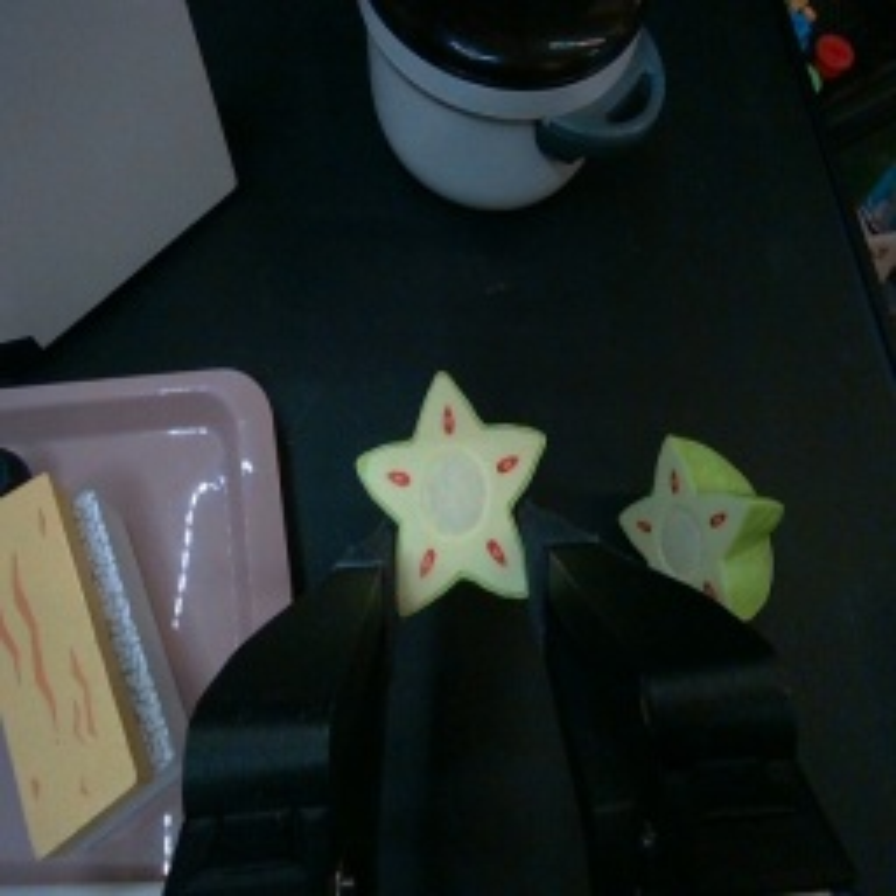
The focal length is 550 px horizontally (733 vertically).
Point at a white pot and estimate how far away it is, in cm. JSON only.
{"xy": [509, 89], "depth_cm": 19.9}
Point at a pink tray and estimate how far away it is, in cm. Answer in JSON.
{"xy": [155, 439], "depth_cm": 20.3}
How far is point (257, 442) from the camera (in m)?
0.198
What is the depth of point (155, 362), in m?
0.215
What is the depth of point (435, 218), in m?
0.248
